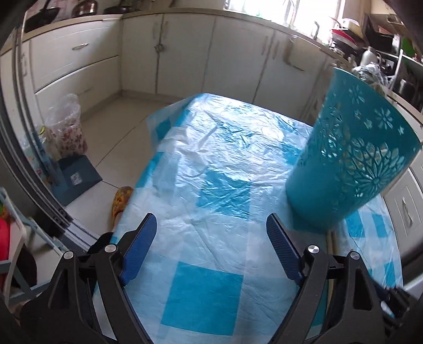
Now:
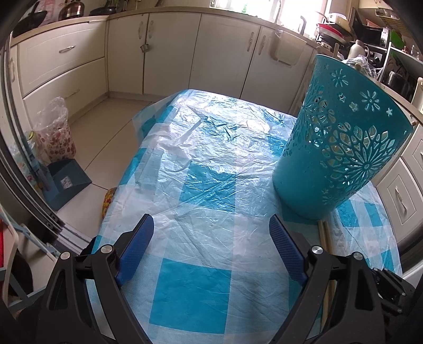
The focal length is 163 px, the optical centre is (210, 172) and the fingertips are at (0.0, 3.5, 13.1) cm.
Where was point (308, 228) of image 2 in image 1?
[316, 236]
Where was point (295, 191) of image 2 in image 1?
[306, 200]
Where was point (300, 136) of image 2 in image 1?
[315, 148]
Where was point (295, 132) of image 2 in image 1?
[310, 143]
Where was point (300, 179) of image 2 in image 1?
[312, 190]
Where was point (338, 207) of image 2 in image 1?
[346, 217]
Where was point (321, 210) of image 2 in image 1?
[330, 220]
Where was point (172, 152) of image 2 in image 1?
[189, 157]
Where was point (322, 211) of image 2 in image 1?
[331, 221]
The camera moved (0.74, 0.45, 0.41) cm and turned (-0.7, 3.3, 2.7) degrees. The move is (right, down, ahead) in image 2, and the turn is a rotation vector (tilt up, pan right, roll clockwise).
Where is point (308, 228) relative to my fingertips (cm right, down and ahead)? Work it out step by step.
In image 1: (316, 236)
Lens distortion: too large to triangulate
Estimated depth ≈ 14.9 cm
Right of the camera ≈ 10.9 cm
Down from the camera ≈ 6.2 cm
From the fingertips = (right, down, depth) − fingertips = (10.9, 6.2, 14.9) − (0.0, 3.5, 13.1) = (10.9, 2.7, 1.8) cm
Between the fingers? no
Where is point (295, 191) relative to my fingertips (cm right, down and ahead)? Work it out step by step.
In image 1: (306, 200)
Lens distortion: too large to triangulate
Estimated depth ≈ 15.1 cm
Right of the camera ≈ 8.8 cm
Down from the camera ≈ 1.9 cm
From the fingertips = (right, down, depth) − fingertips = (8.8, 1.9, 15.1) − (0.0, 3.5, 13.1) = (8.8, -1.6, 2.0) cm
Between the fingers? no
